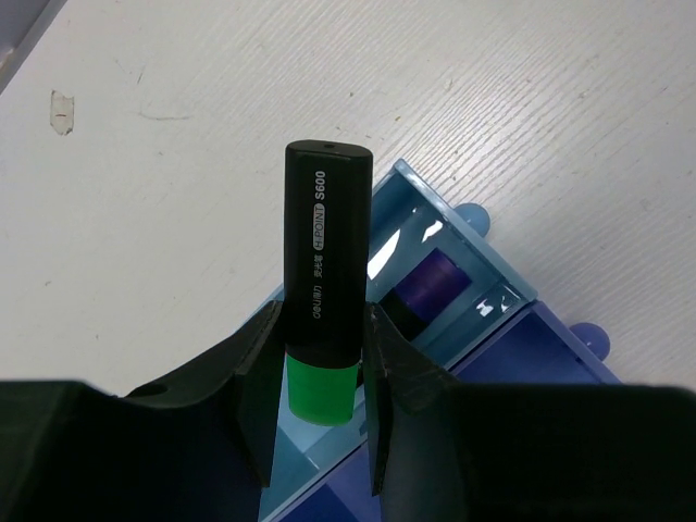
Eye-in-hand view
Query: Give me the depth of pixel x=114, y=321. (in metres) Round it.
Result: 0.30 metres from the camera.
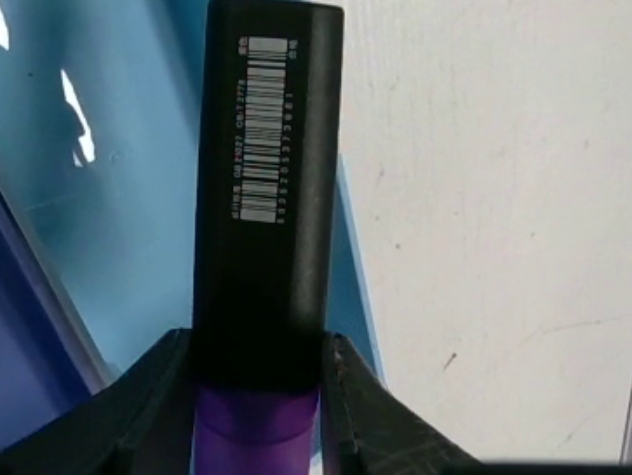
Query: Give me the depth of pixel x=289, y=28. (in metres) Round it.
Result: 0.12 metres from the camera.
